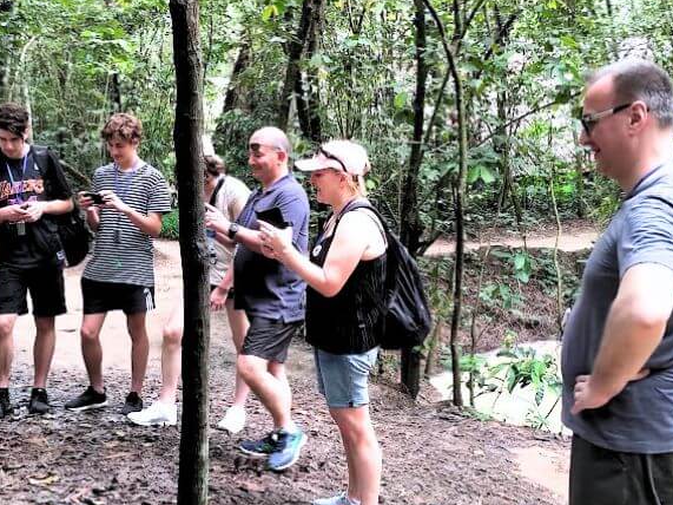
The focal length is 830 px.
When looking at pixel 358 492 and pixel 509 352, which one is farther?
pixel 509 352

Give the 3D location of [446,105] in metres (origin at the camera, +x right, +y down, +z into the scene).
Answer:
(0.93, -1.25, 7.40)

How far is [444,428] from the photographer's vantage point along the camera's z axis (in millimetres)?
6613

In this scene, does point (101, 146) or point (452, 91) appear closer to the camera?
point (452, 91)

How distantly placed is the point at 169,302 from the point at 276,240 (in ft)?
25.9

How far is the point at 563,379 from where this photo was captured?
246 cm

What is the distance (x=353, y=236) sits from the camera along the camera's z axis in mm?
3579

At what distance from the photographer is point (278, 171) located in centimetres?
471

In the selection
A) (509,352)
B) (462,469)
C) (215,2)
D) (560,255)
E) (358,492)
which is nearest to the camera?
(358,492)

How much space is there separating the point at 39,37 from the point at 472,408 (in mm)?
9386

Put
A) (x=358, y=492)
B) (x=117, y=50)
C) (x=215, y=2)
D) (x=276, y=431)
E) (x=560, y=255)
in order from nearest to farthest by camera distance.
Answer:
(x=358, y=492), (x=276, y=431), (x=215, y=2), (x=117, y=50), (x=560, y=255)

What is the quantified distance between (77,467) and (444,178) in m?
4.23

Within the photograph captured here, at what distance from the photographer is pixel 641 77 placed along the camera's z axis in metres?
2.34

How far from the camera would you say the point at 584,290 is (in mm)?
2405

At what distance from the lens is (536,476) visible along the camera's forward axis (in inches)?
227

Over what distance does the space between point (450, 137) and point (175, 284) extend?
585cm

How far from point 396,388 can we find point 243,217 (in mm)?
3648

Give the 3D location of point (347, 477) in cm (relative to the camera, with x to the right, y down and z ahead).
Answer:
(6, 132, 483)

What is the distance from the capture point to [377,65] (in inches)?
318

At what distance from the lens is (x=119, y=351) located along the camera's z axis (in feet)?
26.0

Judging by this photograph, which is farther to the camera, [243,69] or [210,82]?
[210,82]

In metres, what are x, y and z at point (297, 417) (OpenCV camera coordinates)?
(-0.28, 1.20, 6.00)

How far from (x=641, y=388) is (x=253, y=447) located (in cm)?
303
